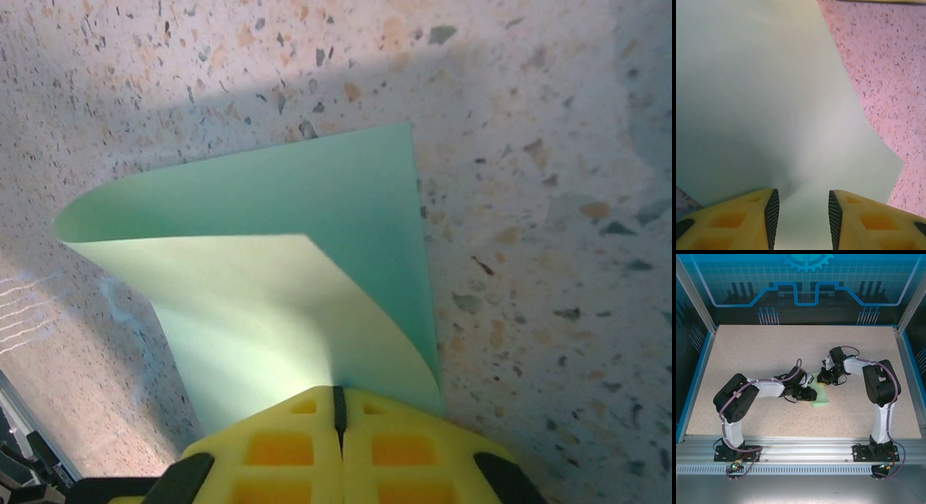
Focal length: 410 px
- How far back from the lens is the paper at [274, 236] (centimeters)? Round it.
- 9 cm.
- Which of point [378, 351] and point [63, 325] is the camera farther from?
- Point [63, 325].
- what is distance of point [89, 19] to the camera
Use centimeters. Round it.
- 11 cm.
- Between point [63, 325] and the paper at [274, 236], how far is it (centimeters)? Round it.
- 21 cm.
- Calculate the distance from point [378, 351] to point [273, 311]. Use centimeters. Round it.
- 3 cm.
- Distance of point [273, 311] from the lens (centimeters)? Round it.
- 10 cm.
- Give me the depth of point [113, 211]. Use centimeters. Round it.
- 13 cm.
